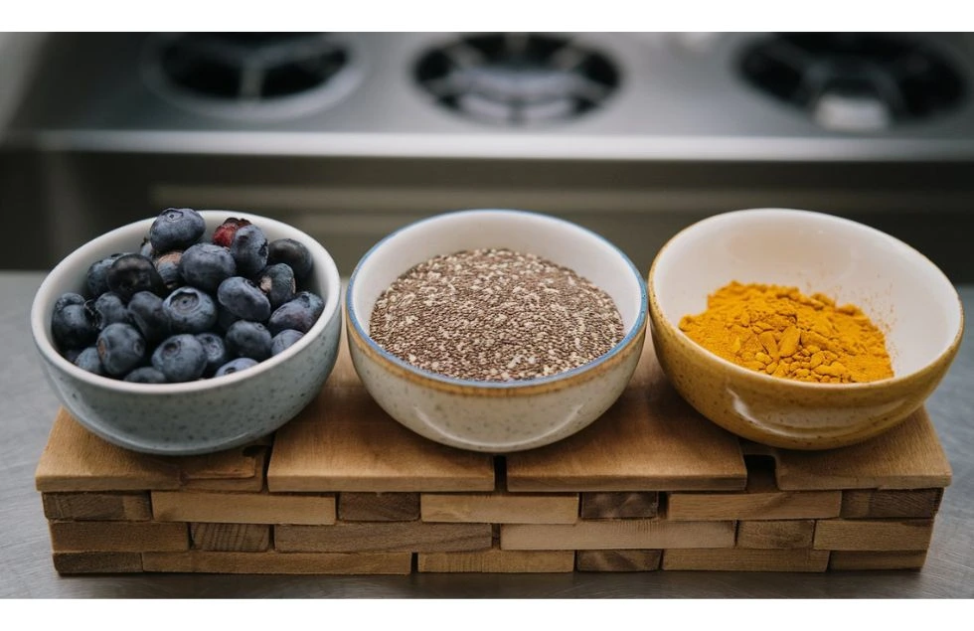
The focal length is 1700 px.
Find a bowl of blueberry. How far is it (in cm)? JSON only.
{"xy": [189, 331], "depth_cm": 52.1}
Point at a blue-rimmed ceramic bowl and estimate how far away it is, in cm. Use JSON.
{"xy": [497, 400], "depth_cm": 51.0}
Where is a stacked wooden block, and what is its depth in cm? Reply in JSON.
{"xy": [488, 497], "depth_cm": 53.6}
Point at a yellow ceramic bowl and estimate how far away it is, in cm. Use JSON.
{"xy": [808, 268], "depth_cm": 59.7}
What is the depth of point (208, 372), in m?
0.52
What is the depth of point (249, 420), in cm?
51.7
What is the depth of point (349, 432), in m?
0.55
